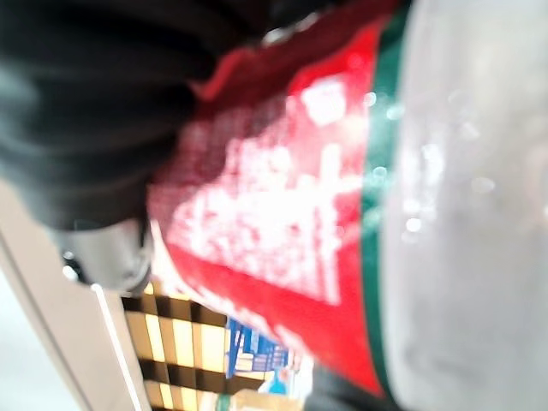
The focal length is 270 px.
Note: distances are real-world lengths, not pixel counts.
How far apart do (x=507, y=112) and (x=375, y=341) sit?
0.047 m

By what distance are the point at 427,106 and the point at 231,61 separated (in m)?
0.049

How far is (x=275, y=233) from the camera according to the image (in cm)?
6.6

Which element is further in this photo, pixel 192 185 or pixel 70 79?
pixel 192 185

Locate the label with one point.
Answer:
(283,205)

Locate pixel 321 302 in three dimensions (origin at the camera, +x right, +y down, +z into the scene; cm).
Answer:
(1.4, 2.0, 6.4)

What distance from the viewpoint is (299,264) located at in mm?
65

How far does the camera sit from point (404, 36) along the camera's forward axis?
46 mm

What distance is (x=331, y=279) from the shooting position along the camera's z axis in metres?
0.060

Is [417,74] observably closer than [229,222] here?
Yes

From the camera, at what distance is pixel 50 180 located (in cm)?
6.1

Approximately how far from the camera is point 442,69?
0.043m

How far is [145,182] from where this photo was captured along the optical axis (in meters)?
0.082

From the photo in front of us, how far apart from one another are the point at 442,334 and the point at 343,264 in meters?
0.021

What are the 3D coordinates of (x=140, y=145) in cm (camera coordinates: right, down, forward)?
(-2.9, -1.8, 6.6)

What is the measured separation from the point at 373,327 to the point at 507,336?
2.1 cm

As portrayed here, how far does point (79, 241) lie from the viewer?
0.081m
